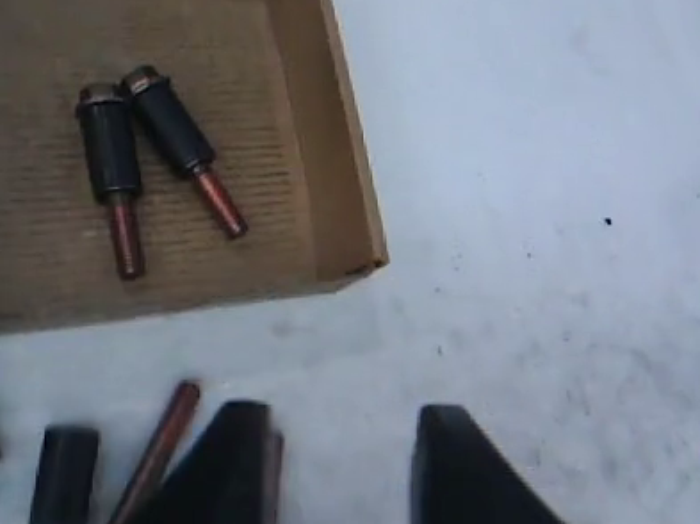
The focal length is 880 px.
Query: What's the camera's distance to the spot at (182, 385)?
A: 88.5 cm
B: 31.3 cm
C: 44.2 cm
D: 62.5 cm
Result: B
Query: Which would the camera see as farther away: the spot at (531, 177) or the spot at (129, 314)?
A: the spot at (129, 314)
B: the spot at (531, 177)
Result: B
Query: Between the spot at (56, 18) and the spot at (335, 405), how far is it?
A: 18.4 cm
B: 10.4 cm
C: 5.9 cm
D: 3.3 cm
Result: A
Query: Report the depth value at the spot at (494, 100).
A: 20.2 cm
B: 41.2 cm
C: 83.9 cm
Result: B
Query: Find the distance between the spot at (590, 523) and the camera.
A: 37.0 cm
B: 25.7 cm
Result: A
